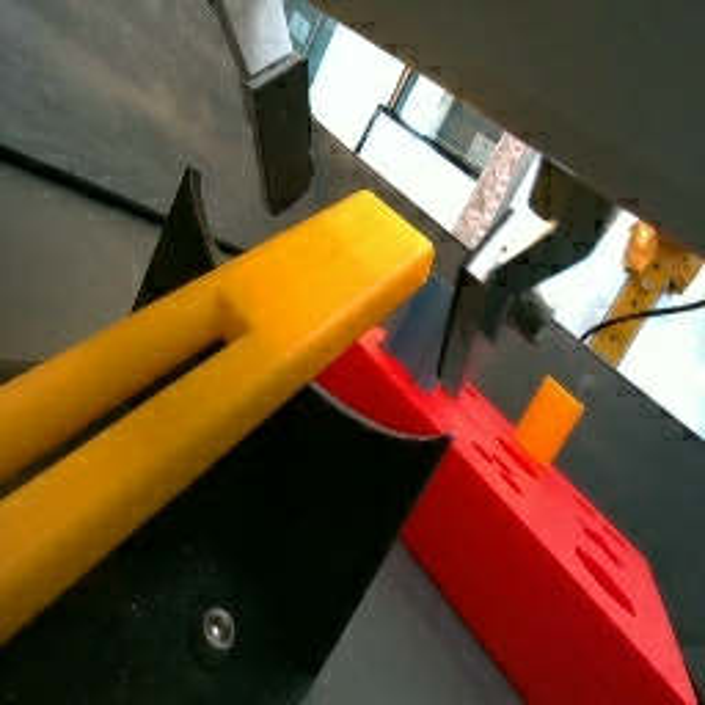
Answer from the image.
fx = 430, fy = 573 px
Question: If you measured straight from the point at x=632, y=397 to the point at x=114, y=31 with a ruler, what would you get?
(1) 117.2 cm
(2) 27.5 cm
(3) 56.7 cm
Answer: 3

Question: If you stretched a string from the point at x=180, y=150 straight to the point at x=17, y=406, how long would it be?
(1) 69.8 cm
(2) 32.6 cm
Answer: 2

Question: Where along the depth axis is the point at x=114, y=31, counting from the camera?
(1) 33.7 cm
(2) 22.2 cm
Answer: 1

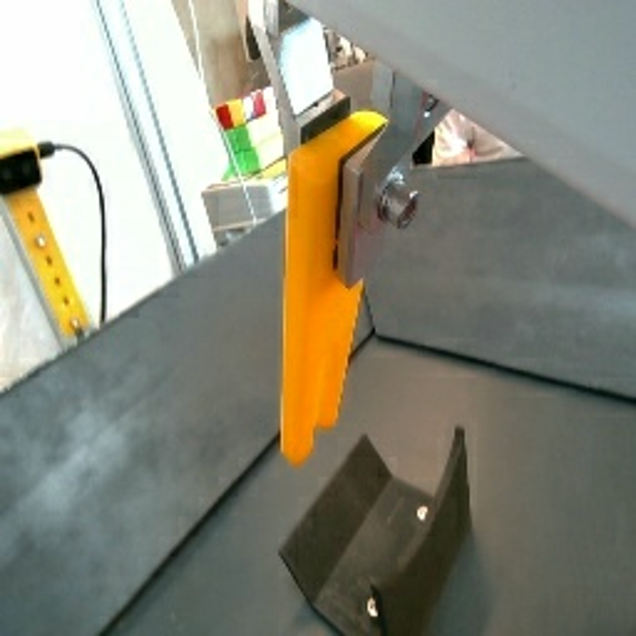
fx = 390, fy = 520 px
Question: If you measured straight from the point at x=587, y=398 to the point at x=155, y=254 with a ruler, what would you get?
(1) 27.4 cm
(2) 55.5 cm
(3) 6.7 cm
(4) 13.5 cm
Answer: 2

Question: If you stretched a string from the point at x=214, y=262 straight to the point at x=622, y=277, how long would it be?
(1) 93.8 cm
(2) 46.8 cm
Answer: 2

Question: Where along the depth axis is the point at x=145, y=396, counting from the camera?
(1) 25.7 cm
(2) 42.9 cm
(3) 15.4 cm
(4) 71.6 cm
Answer: 2

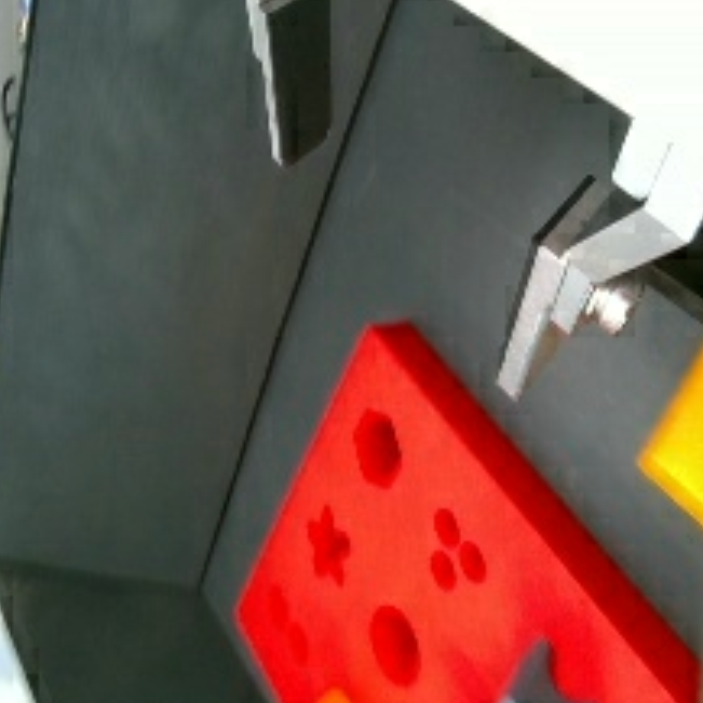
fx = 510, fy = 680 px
Question: If you measured straight from the point at x=131, y=144 to the point at x=98, y=228 with a ruler, what would you get?
(1) 5.5 cm
(2) 1.3 cm
(3) 2.7 cm
(4) 11.5 cm
Answer: 1

Question: If you stretched a string from the point at x=8, y=451 straight to the point at x=422, y=202, how long would it be?
(1) 146.9 cm
(2) 74.8 cm
(3) 38.1 cm
(4) 19.4 cm
Answer: 3

Question: Where along the depth axis is the point at x=98, y=228, counting from the camera?
(1) 37.6 cm
(2) 113.3 cm
(3) 65.3 cm
(4) 21.7 cm
Answer: 1

